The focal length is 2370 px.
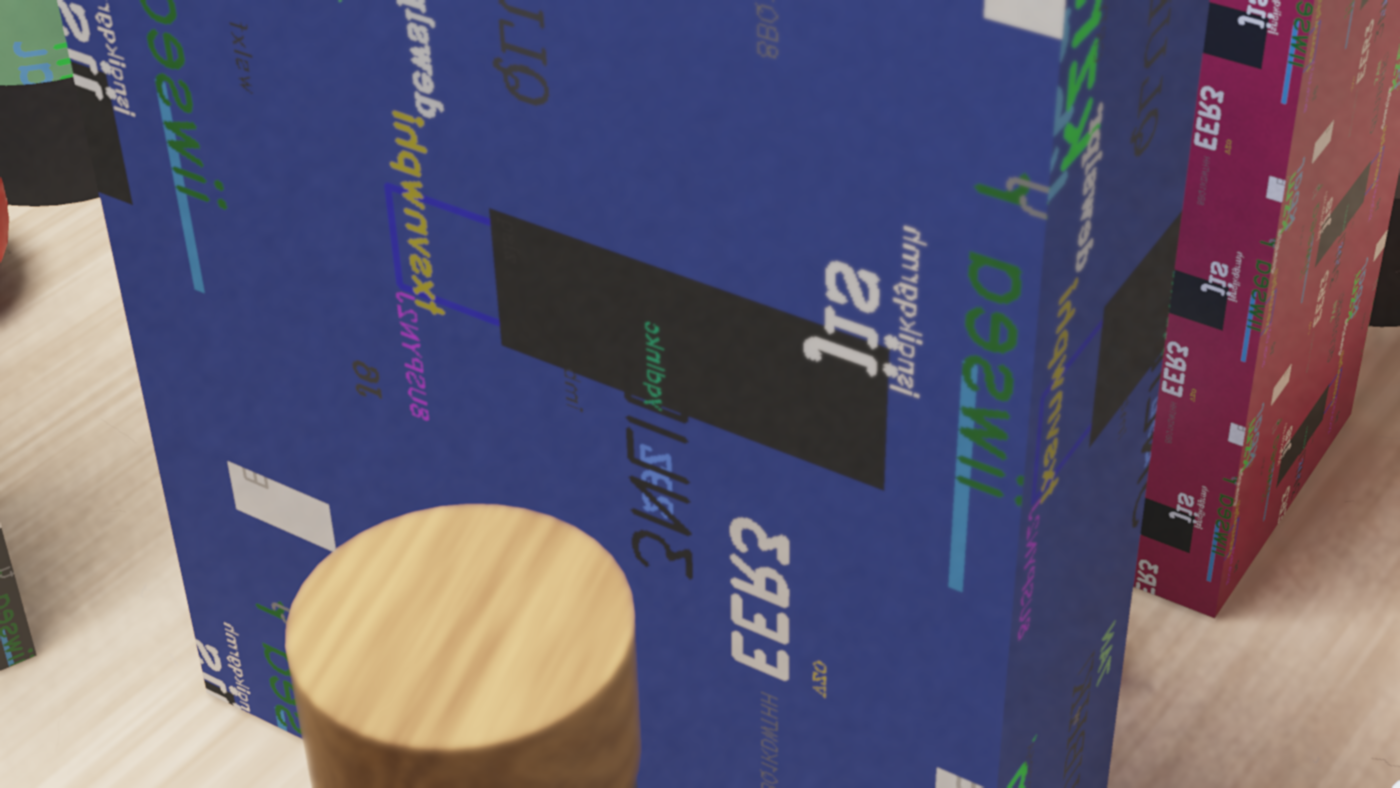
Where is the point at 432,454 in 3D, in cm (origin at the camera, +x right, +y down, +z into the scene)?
(-4.8, 1.1, 42.5)

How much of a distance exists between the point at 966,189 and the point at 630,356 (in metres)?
0.08

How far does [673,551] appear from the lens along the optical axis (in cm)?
40.3

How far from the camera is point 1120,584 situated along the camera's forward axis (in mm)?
418

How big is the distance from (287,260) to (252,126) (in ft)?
0.09

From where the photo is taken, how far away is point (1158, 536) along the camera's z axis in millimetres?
525

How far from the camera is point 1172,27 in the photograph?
13.40 inches

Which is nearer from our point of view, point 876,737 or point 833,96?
point 833,96

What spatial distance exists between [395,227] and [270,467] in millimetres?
80

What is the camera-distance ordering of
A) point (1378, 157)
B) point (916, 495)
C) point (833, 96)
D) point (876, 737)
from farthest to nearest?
point (1378, 157), point (876, 737), point (916, 495), point (833, 96)

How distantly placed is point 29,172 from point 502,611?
0.49m

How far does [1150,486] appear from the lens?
51.8 centimetres

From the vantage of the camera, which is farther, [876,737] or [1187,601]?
[1187,601]

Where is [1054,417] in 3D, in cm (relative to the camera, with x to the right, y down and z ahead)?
(5.3, 0.3, 35.2)

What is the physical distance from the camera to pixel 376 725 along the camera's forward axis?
7.69 inches

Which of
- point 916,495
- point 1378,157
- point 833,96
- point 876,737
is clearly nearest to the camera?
point 833,96

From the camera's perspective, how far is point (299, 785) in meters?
0.50

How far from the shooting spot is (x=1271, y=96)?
44.7 cm

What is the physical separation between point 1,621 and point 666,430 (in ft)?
0.66

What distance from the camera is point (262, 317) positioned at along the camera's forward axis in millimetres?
429

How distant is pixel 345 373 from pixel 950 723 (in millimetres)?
125

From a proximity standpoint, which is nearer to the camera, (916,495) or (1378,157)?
(916,495)

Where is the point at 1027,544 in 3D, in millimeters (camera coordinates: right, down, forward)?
(50, 23, 361)
